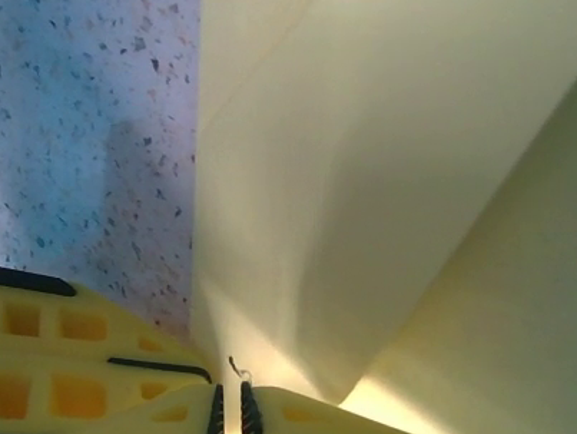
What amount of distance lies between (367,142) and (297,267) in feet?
0.09

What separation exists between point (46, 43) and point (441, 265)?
101 millimetres

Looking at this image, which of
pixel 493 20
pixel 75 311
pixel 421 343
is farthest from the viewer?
pixel 75 311

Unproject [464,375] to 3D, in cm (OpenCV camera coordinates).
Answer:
(2.7, 2.5, 9.2)

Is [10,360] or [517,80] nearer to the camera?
[517,80]

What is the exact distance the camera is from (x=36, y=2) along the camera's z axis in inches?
4.84

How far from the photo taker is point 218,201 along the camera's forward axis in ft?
0.36

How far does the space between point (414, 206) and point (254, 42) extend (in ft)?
0.13

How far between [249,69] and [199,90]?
0.01 m

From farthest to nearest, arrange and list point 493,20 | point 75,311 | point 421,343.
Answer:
point 75,311, point 421,343, point 493,20

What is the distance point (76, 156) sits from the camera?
13.2cm

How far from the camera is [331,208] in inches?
3.62

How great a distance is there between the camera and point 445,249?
3.34 inches

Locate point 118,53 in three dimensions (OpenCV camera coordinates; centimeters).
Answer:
(-3.6, -3.4, 11.3)

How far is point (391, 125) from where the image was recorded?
8.2 cm

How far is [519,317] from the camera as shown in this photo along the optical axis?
0.277 ft

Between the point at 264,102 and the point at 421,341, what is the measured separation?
0.05 m

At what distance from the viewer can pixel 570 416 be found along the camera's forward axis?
0.278 feet

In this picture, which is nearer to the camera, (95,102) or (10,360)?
(10,360)

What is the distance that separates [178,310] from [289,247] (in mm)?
41

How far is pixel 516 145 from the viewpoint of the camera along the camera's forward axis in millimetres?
75

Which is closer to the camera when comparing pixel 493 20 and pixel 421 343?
pixel 493 20

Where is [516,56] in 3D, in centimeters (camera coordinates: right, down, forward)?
(2.8, -2.0, 7.1)
